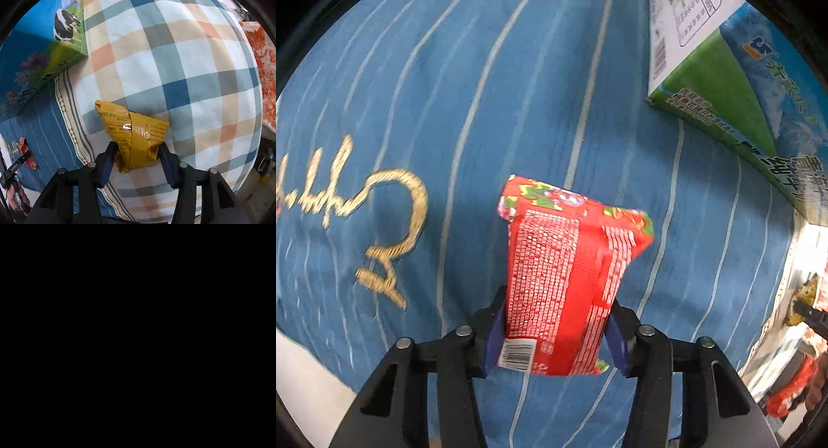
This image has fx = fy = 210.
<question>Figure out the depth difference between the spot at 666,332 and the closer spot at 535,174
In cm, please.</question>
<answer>2.3</answer>
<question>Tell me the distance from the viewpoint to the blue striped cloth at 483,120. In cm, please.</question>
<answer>9.8</answer>
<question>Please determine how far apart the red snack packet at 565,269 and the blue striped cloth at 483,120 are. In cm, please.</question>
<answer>8.8</answer>
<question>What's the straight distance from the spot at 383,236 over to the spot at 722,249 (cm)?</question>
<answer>23.5</answer>
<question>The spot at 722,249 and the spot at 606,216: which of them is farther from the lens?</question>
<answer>spot at 722,249</answer>
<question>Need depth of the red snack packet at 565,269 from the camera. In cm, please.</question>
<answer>9.1</answer>
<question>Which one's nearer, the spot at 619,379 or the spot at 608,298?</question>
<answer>spot at 608,298</answer>
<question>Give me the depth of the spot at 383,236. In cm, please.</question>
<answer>10.3</answer>
